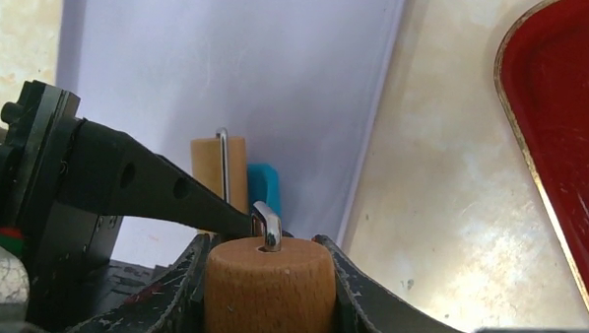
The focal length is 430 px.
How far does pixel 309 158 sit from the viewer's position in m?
0.249

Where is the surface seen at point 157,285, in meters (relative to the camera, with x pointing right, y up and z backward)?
(-0.033, -0.028, -0.099)

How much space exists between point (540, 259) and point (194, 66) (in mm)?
223

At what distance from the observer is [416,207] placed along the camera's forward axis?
0.766ft

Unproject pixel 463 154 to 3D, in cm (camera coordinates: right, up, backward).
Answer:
(8.7, 0.6, -22.3)

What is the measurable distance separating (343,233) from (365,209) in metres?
0.019

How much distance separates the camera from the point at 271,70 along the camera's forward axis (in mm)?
252

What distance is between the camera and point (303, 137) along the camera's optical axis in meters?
0.249

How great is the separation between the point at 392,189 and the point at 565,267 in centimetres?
9.3

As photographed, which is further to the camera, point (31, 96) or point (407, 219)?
point (407, 219)

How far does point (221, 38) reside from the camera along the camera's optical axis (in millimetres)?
261

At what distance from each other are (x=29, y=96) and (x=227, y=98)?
161mm

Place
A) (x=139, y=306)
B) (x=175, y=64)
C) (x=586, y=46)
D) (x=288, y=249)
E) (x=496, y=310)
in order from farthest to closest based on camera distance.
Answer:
1. (x=175, y=64)
2. (x=496, y=310)
3. (x=586, y=46)
4. (x=288, y=249)
5. (x=139, y=306)

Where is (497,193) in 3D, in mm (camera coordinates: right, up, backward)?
(104, -14, -219)

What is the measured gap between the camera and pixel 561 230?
0.200 m

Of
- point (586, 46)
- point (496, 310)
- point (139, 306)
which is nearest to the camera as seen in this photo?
point (139, 306)

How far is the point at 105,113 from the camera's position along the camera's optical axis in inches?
11.62

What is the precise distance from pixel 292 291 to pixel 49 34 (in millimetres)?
308

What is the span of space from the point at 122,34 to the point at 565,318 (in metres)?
0.310

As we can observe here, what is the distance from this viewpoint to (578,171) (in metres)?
0.205

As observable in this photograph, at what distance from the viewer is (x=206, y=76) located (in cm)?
26.6

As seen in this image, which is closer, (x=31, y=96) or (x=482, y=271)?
(x=31, y=96)

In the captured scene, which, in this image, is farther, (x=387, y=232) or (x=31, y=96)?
(x=387, y=232)
